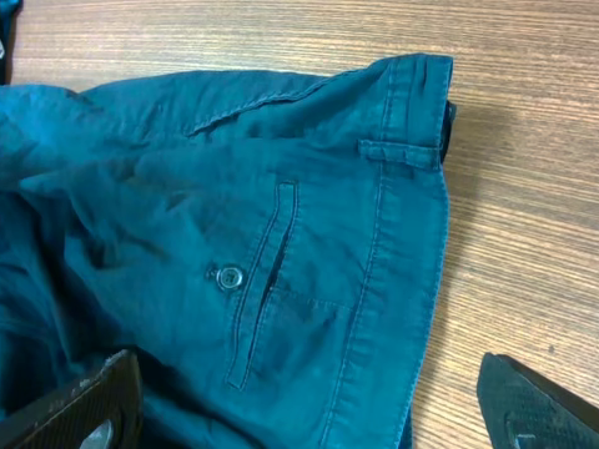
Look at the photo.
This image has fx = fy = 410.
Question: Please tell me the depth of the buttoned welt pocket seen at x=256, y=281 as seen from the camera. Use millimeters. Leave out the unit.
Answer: 245

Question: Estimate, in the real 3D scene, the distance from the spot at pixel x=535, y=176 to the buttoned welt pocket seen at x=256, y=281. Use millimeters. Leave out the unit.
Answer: 168

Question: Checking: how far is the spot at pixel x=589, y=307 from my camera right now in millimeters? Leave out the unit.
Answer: 190

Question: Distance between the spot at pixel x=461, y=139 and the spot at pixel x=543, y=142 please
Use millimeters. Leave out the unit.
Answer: 43

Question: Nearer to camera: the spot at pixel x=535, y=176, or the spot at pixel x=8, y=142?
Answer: spot at pixel x=535, y=176

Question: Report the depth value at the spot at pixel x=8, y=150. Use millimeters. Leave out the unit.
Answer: 341

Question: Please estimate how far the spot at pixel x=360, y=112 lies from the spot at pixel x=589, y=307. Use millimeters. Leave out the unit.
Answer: 156

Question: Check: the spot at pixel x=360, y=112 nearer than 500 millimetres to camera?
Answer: Yes

